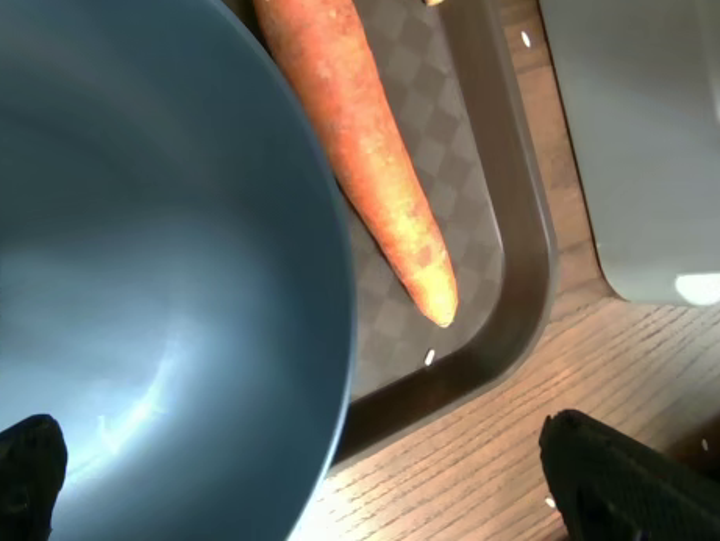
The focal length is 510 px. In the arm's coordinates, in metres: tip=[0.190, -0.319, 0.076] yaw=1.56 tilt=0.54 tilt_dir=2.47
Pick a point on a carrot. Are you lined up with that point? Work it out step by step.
Carrot: at (306, 11)
Going straight down, the gripper lands at: (228, 360)
Offset right in the picture ~ 0.019 m
Offset up in the picture ~ 0.104 m
Picture right, in the arm's axes = (cos(yaw), sin(yaw)) = (cos(1.56), sin(1.56)) = (0.011, 1.000)
Picture up, in the arm's axes = (-sin(yaw), cos(yaw)) = (-1.000, 0.011)
Move = offset right * picture right + offset up * picture up = 0.019 * (0.011, 1.000) + 0.104 * (-1.000, 0.011) = (-0.104, 0.020) m
Target = tip + move = (0.190, -0.319) + (-0.104, 0.020) = (0.086, -0.299) m
Distance to move = sqrt((-0.104)**2 + 0.020**2) = 0.106 m
Lined up (within 0.02 m)? 0.106 >= 0.02, so no
